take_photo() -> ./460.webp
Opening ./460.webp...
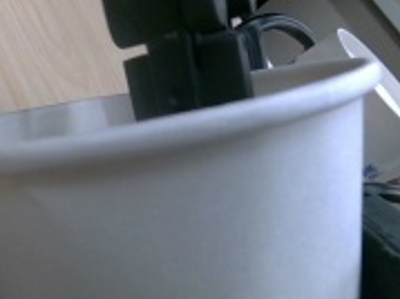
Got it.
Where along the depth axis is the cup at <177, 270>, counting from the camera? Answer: about 5.4 cm
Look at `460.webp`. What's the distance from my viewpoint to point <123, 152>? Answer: about 4.8 cm
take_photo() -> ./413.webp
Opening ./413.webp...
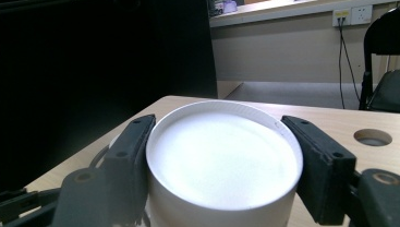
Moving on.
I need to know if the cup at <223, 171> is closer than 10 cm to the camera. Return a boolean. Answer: true
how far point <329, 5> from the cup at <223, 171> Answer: about 148.0 cm
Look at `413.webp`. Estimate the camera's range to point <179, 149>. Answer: about 8.3 cm
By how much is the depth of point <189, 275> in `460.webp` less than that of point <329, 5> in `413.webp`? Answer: 120.1 cm
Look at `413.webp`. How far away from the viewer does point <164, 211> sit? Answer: about 7.3 cm
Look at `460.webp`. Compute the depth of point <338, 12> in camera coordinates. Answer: about 163.4 cm
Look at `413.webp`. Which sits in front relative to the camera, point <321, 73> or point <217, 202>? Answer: point <217, 202>
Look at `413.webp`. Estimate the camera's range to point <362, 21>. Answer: about 122.1 cm
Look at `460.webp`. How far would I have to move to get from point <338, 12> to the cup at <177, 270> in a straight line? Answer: about 169.2 cm
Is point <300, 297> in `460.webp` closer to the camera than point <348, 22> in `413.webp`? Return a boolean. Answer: true
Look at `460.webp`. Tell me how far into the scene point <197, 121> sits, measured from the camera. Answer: about 4.9 cm
